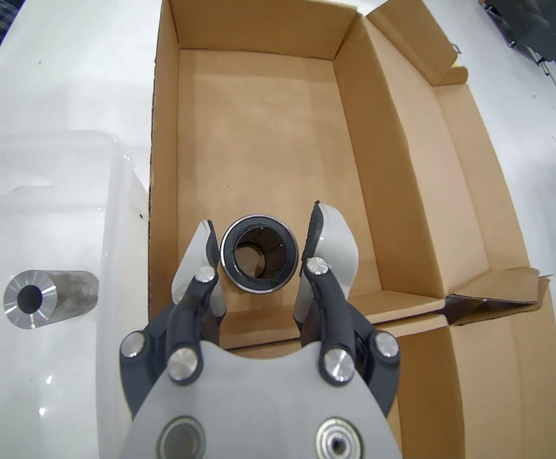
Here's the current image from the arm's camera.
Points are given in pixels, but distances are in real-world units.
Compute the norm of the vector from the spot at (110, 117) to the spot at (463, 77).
19.6 in.
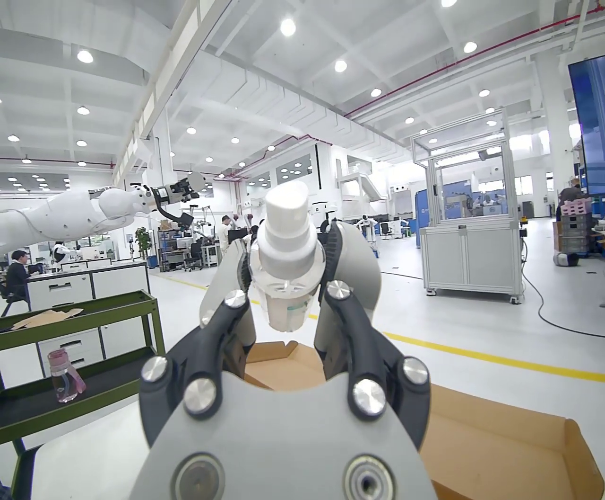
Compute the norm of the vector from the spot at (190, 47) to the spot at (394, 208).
212.7 in.
